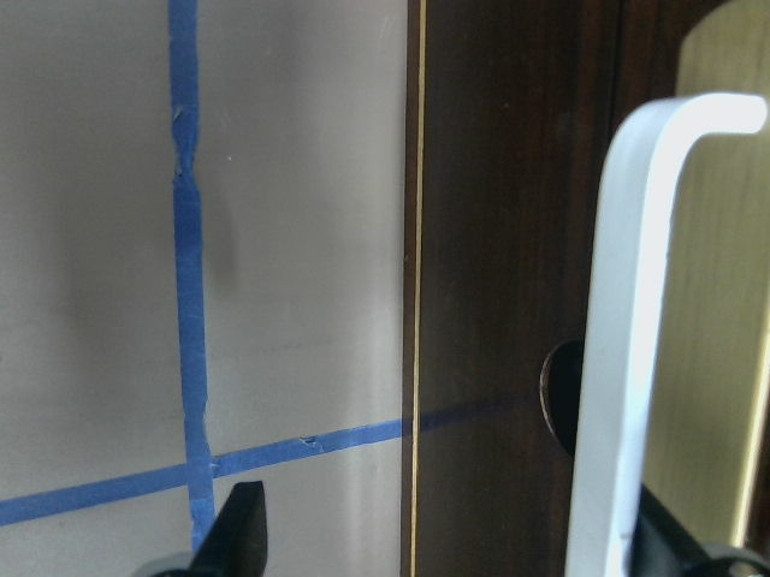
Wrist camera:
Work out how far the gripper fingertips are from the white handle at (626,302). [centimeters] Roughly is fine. about 8 cm
